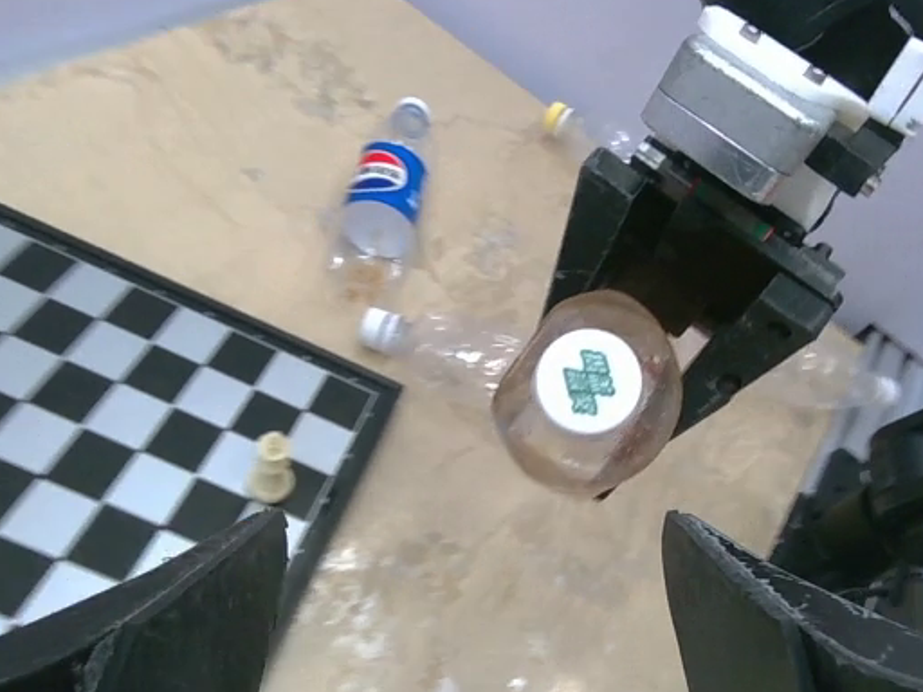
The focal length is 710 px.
Input: From the camera's perspective, is 'to the left of the white cap at pixel (590,377)' a wrong description of where the bottle at pixel (374,247) is?
Output: no
Input: Would someone who claims the chessboard at pixel (100,400) lies left of the image centre be mistaken?
Output: no
Input: To carry the bottle at pixel (374,247) over to the white cap at pixel (590,377), should the arm head toward the right side of the frame?
Output: yes
Input: Suppose one were moved onto the camera's line of sight to the other, both keeping their distances. Which of the white cap at pixel (590,377) or the bottle at pixel (374,247) would do the blocking?
Output: the white cap
